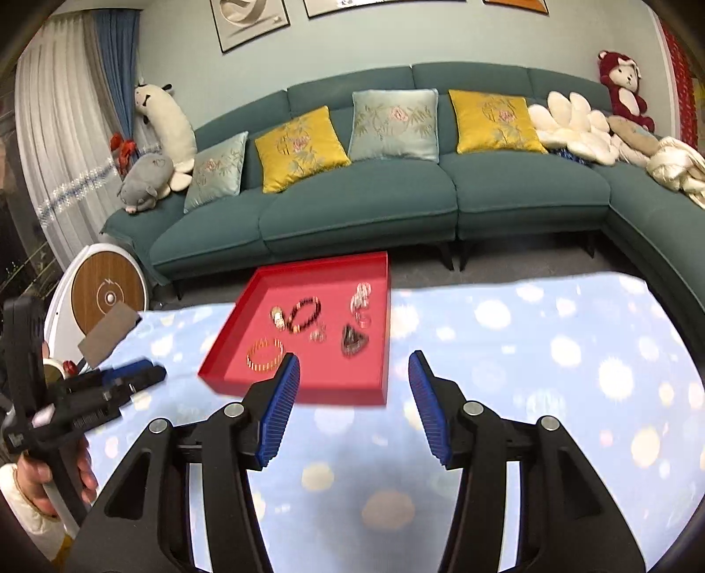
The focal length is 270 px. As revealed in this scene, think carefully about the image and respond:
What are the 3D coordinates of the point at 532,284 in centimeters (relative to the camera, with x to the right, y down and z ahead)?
(28.2, -0.2, 35.9)

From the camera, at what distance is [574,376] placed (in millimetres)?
227

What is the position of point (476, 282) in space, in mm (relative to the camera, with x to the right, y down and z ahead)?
(468, -12, 954)

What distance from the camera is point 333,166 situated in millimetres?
1131

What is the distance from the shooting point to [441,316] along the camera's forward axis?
0.360 meters

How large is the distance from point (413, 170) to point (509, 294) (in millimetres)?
714

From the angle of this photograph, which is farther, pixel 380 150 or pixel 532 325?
pixel 380 150

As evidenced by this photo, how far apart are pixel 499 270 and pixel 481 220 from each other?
275 millimetres

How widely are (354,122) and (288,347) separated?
117.4cm

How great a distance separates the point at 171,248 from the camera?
1.048m

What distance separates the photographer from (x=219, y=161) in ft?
3.960

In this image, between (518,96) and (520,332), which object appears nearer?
(520,332)

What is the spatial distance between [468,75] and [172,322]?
1635 mm

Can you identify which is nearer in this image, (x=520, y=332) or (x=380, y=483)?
(x=380, y=483)

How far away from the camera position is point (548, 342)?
275 mm

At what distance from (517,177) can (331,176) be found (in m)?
0.713

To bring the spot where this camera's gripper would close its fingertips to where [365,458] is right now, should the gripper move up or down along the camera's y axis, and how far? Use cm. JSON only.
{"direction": "down", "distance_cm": 13.6}

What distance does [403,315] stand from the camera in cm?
37.8

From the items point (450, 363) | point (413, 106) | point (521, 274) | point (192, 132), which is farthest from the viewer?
point (192, 132)

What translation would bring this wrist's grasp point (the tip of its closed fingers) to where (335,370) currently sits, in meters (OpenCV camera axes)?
(-0.022, 0.070, 0.200)

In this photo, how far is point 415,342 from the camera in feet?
1.102

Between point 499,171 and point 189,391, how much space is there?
1.056 m

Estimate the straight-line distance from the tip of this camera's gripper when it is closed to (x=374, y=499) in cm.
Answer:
17.5

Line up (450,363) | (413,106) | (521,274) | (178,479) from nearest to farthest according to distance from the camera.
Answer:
(178,479)
(450,363)
(521,274)
(413,106)

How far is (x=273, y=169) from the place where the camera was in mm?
1151

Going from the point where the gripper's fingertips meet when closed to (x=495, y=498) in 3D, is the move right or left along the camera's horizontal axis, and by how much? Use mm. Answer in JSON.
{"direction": "right", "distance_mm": 31}

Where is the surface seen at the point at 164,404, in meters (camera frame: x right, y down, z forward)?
(-0.297, 0.187, 0.322)
